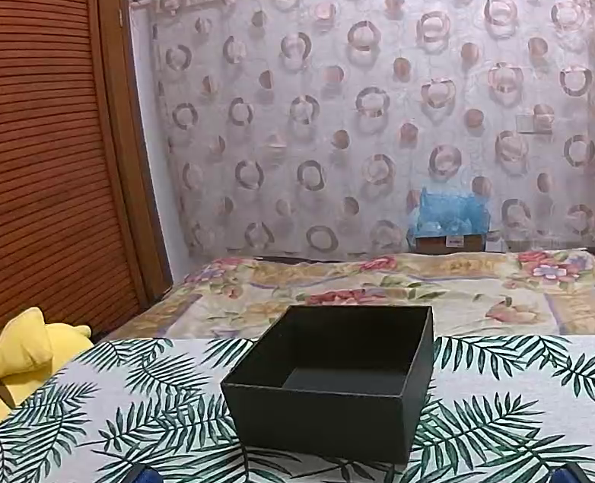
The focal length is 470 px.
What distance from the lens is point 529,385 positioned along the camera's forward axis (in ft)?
1.07

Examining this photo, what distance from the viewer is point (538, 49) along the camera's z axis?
1.78 m

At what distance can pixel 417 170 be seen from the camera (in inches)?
83.40

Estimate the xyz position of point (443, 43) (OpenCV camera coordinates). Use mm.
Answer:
(621, -928, 1934)

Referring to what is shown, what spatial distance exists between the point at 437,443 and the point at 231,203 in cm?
219.3

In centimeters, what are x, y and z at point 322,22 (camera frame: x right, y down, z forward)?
(8.5, -104.8, 205.7)

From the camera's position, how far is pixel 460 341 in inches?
16.21

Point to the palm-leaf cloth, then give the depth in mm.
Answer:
(550, 435), 266 mm

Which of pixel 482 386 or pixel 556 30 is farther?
pixel 556 30

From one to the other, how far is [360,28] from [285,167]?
2.507ft

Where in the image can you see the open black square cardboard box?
(337,389)

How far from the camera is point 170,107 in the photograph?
2.37 metres

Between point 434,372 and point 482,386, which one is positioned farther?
point 434,372

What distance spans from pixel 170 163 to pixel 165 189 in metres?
0.15

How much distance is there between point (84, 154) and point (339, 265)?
907 mm

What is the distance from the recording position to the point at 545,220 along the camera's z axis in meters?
1.94

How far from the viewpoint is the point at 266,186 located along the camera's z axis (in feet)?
7.64

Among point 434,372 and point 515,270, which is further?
point 515,270

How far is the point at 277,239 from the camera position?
2.38 m
